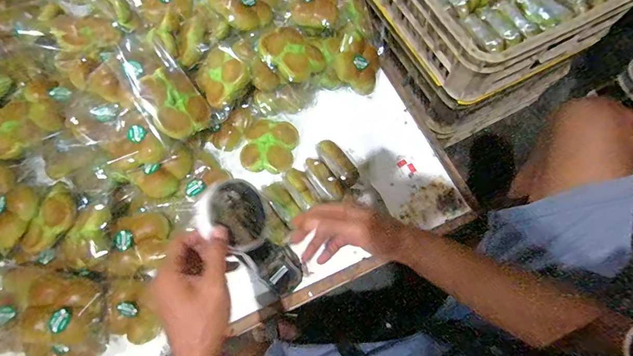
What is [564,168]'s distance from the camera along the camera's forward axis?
0.514m

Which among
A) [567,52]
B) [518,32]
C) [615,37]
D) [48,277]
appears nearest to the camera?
[48,277]

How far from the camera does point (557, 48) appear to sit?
0.696 m

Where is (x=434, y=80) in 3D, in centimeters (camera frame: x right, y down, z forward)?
(25.4, -21.1, 76.3)

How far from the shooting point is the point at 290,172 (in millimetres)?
644

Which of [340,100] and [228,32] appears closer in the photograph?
[228,32]

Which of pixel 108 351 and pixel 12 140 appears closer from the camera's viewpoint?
pixel 108 351

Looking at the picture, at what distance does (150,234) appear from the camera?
0.646 meters

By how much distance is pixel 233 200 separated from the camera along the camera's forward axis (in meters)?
0.395

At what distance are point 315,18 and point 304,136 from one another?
249mm

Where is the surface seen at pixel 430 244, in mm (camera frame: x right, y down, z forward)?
(145, 85, 451)

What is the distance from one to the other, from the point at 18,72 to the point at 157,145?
0.395 meters

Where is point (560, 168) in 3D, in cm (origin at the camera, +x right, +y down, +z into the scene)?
(35.7, -1.3, 51.8)

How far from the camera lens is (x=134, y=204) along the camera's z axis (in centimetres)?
67.9

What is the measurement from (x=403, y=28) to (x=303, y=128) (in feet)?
1.041

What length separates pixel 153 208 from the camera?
2.234 feet

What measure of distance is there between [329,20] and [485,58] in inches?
12.97

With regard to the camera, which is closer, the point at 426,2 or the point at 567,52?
the point at 426,2

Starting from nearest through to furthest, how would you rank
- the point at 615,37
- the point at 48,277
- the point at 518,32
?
the point at 48,277
the point at 518,32
the point at 615,37

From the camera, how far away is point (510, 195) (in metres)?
0.595

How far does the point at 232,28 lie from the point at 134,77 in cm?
21.4

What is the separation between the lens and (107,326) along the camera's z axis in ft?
2.013

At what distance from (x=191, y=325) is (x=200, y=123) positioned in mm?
447
